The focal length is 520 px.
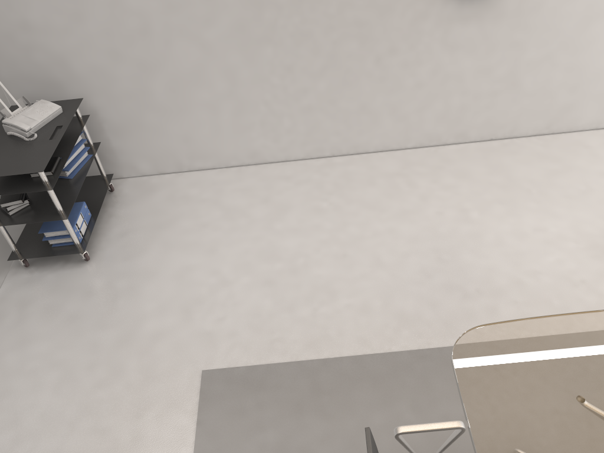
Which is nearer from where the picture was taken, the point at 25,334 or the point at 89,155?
the point at 25,334

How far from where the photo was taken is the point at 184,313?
346 centimetres

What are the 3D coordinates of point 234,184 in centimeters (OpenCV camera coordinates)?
(-58, -36, 448)

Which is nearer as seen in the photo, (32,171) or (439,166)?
(32,171)

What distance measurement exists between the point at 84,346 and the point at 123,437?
0.74 m

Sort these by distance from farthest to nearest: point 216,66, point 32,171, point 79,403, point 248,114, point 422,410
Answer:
point 248,114 > point 216,66 > point 32,171 > point 79,403 > point 422,410

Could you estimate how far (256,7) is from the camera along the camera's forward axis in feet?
12.4

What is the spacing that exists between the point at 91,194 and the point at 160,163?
0.64m

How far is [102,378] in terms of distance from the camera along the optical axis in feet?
10.3

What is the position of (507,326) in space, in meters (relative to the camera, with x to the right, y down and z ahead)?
(0.90, 0.44, 2.29)

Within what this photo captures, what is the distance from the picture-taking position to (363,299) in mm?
3415

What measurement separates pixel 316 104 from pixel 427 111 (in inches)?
37.3

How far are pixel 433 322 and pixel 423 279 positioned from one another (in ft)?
1.16

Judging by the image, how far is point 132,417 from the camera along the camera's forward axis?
292cm

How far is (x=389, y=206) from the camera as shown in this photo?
13.4 ft

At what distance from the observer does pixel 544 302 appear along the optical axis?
327 centimetres

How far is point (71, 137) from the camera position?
389 cm

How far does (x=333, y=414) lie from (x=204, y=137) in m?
2.62

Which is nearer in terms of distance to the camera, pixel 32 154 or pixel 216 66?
pixel 32 154

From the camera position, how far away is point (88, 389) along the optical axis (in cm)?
308

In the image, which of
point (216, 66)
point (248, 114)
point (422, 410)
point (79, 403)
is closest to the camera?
point (422, 410)

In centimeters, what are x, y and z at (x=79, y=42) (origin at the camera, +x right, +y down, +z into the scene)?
(-165, -136, 388)

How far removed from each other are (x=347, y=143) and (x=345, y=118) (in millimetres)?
250
